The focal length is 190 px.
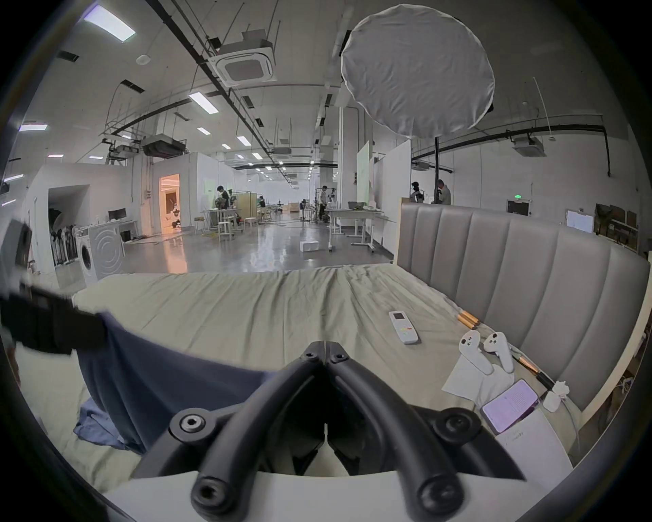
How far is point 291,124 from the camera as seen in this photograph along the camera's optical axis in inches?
252.19

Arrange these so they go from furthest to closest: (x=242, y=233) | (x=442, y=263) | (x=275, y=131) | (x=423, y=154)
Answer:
(x=423, y=154)
(x=275, y=131)
(x=242, y=233)
(x=442, y=263)

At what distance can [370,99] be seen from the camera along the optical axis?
2.757 feet

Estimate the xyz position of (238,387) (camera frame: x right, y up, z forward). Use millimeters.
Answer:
(-172, -248, 301)

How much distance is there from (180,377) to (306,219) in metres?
6.82

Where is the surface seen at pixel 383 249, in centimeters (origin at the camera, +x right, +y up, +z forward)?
(105.8, 20.9, 346.3)

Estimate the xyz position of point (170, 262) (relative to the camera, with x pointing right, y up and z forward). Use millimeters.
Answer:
(-2814, -22, 2750)

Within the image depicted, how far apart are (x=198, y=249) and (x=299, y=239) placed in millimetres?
2297

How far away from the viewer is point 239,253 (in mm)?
3281

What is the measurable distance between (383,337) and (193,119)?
27.364 ft

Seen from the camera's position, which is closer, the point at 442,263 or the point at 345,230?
the point at 442,263

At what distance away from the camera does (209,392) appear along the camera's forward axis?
27.4 centimetres

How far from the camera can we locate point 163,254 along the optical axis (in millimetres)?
3200

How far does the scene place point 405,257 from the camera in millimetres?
945

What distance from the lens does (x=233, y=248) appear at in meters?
3.64

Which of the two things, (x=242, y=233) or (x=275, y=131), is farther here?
(x=275, y=131)

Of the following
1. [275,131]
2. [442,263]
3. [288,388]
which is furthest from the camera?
[275,131]

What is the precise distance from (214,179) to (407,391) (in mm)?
8334

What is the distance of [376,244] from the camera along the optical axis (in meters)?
3.73

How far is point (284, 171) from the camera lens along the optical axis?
6654 mm

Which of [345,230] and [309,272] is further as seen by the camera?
[345,230]

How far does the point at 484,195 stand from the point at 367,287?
25.706 ft

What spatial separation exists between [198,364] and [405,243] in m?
0.98
